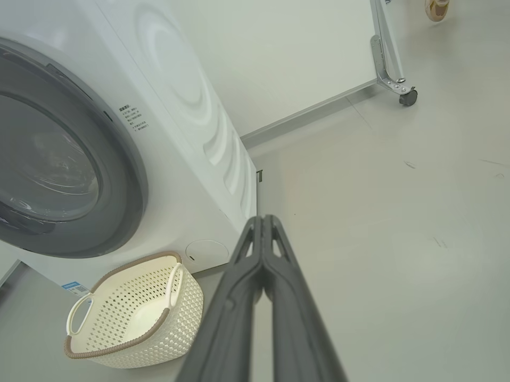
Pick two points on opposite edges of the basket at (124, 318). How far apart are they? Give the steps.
Actual span ~ 29.9 cm
Opposite edges: (66, 338), (202, 293)
Span in pixels = sqrt((202 - 66)**2 + (338 - 293)**2) = 143 px
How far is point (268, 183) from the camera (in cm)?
92.6
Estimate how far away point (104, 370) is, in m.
0.615
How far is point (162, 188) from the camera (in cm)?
52.2
